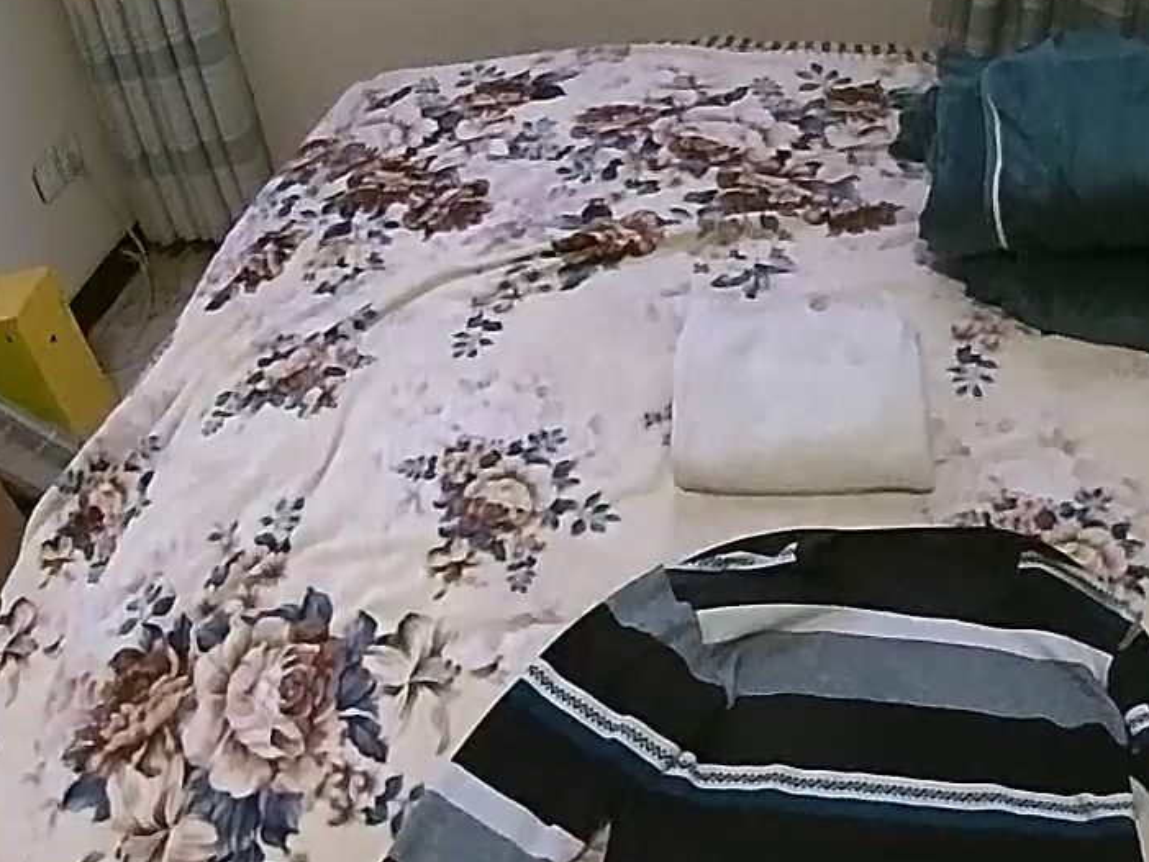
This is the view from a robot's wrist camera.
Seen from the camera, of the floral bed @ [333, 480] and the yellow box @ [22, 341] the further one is the yellow box.
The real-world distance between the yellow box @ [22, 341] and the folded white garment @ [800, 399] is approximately 133.1 cm.
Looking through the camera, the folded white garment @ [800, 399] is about 95.0 cm away.
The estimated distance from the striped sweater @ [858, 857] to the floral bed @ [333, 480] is 61.2 cm.
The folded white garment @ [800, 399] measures 24.4 cm across.
